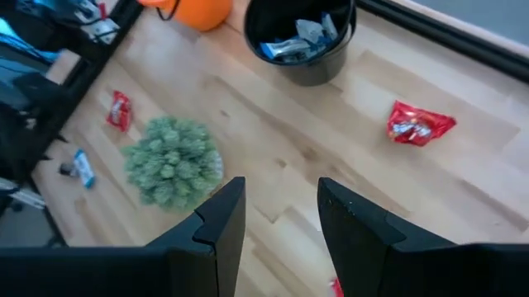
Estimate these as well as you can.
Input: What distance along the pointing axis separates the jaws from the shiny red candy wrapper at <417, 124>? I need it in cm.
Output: 24.7cm
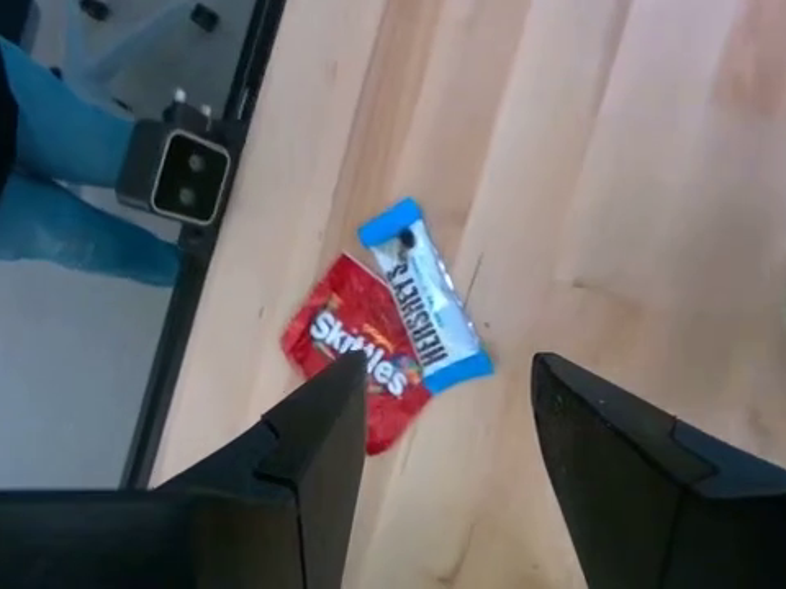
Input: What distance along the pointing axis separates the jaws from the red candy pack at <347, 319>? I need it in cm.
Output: 15.6cm
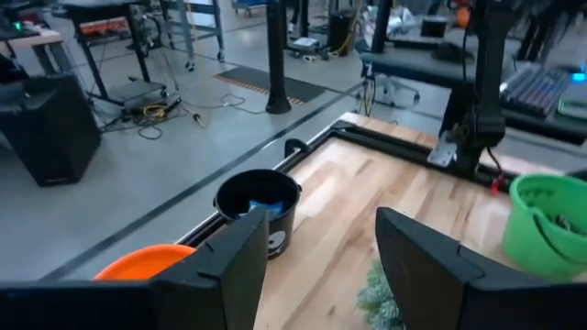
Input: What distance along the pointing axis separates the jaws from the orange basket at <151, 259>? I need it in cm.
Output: 23.7cm
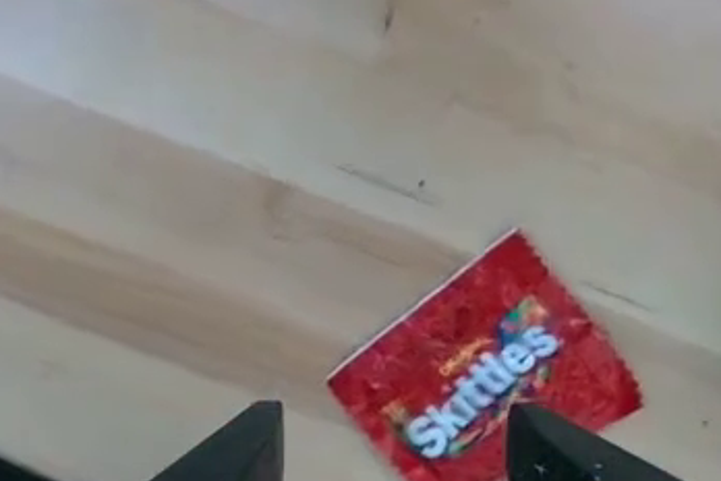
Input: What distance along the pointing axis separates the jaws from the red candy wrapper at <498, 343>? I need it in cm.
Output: 11.2cm
